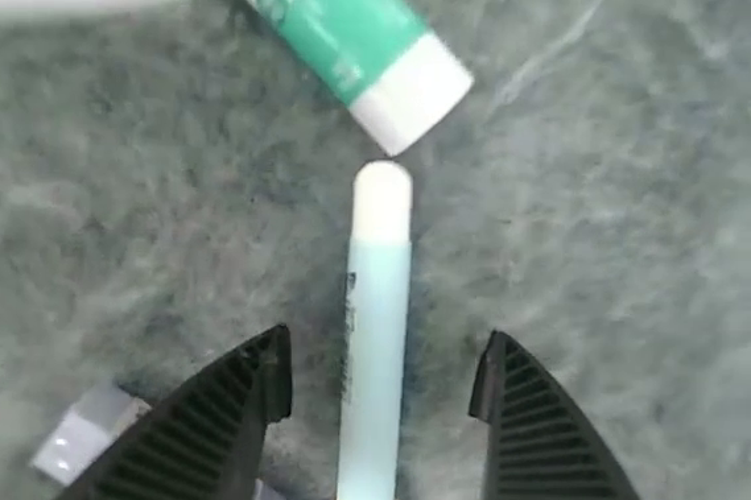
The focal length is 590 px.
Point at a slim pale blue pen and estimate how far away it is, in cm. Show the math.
Location: (376, 318)
Edge pixels: (344, 362), (402, 365)
Size in pixels = √((402 − 344)² + (365 − 362)²) = 58 px
True size ≈ 1.2 cm
Distance = focal length × true size / size in pixels = 590 × 1.2 / 58 = 12.2 cm
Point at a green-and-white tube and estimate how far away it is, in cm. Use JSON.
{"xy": [329, 13], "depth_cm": 10.1}
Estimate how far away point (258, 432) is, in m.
0.109
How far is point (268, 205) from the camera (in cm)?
12.2
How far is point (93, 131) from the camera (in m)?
0.119
